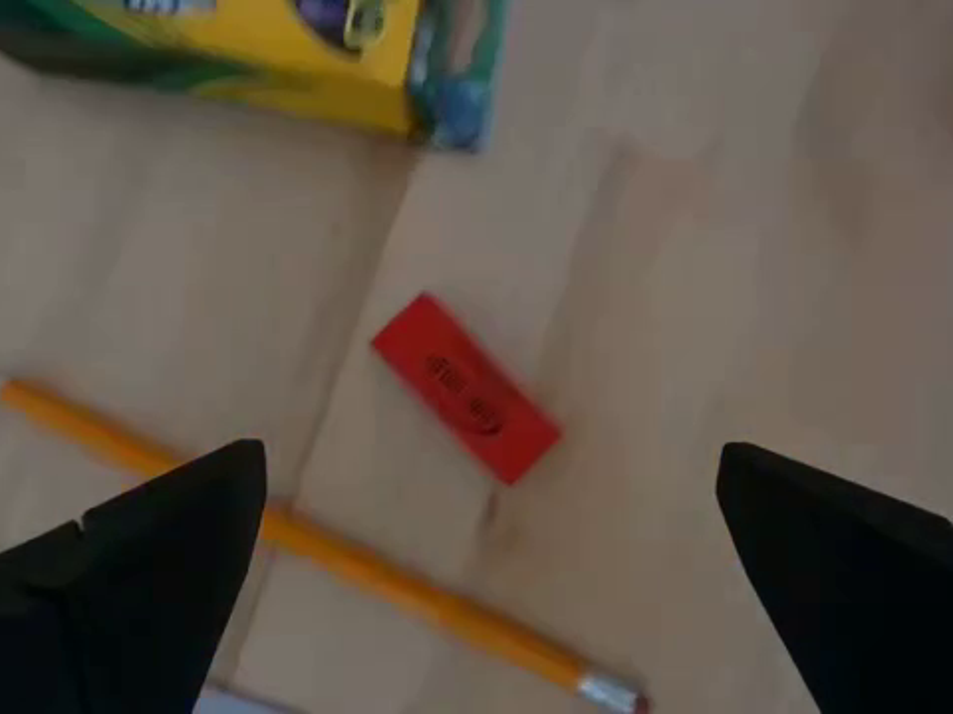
1. How far must the arm move sideways so the gripper is aligned with the small red pen at column 465, row 415? Answer in metres.
0.005 m left
2. From the tips of the fingers, how far forward along the approach axis is the orange pencil at column 300, row 540?
[a] 0.010 m
[b] 0.034 m
[c] 0.063 m
[d] 0.019 m
b
3. Relative to the TCP, is the green-and-yellow crayon box at column 233, row 46 off to the right?
[a] Yes
[b] No
b
4. What is the two-direction offset between the gripper axis and the orange pencil at column 300, row 540?
[a] 0.045 m right, 0.038 m up
[b] 0.045 m left, 0.038 m up
[c] 0.045 m right, 0.038 m down
[d] 0.045 m left, 0.038 m down
d
5. In gripper-forward terms, how far away is the green-and-yellow crayon box at column 233, row 46 from the tips?
[a] 0.081 m
[b] 0.038 m
[c] 0.055 m
c
6. Tell me whether the green-and-yellow crayon box at column 233, row 46 is above or below the gripper axis in the wrist view, and how far.
[a] 0.072 m up
[b] 0.072 m down
a
7. What is the projected distance from the fingertips to the small red pen at column 465, row 415 along the approach direction?
[a] 0.100 m
[b] 0.047 m
b
